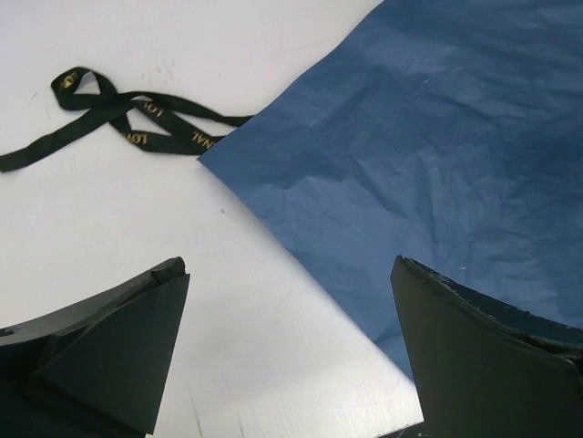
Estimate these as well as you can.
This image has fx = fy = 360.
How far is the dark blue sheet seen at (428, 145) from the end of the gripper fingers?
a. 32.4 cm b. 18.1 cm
a
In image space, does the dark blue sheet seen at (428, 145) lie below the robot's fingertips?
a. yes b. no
b
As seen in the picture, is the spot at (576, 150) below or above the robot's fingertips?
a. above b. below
a
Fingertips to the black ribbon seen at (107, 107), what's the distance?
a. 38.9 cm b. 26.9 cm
a
